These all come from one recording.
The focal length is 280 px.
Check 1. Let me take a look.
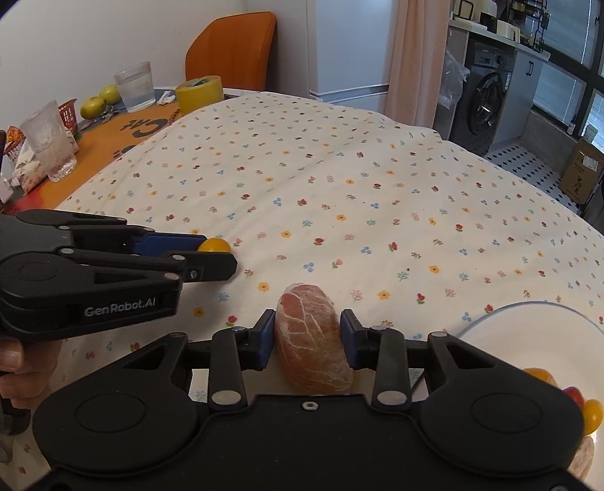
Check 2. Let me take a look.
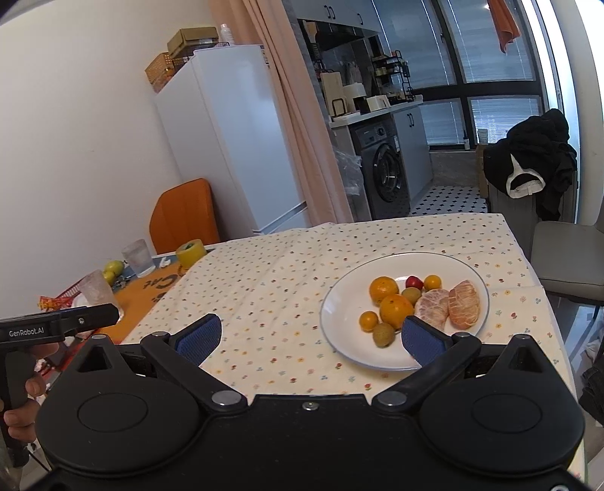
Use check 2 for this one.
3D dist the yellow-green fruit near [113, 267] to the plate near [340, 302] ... 856 mm
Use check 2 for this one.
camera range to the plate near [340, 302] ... 369 mm
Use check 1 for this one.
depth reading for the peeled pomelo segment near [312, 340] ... 119 mm
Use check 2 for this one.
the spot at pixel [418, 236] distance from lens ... 505 mm
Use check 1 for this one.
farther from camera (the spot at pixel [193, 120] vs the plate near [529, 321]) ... the spot at pixel [193, 120]
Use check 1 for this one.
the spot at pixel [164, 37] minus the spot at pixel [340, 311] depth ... 617 mm
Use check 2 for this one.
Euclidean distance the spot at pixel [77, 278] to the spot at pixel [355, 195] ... 1636 mm
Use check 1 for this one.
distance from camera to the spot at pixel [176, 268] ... 133 mm
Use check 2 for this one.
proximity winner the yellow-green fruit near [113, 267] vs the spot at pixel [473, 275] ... the spot at pixel [473, 275]
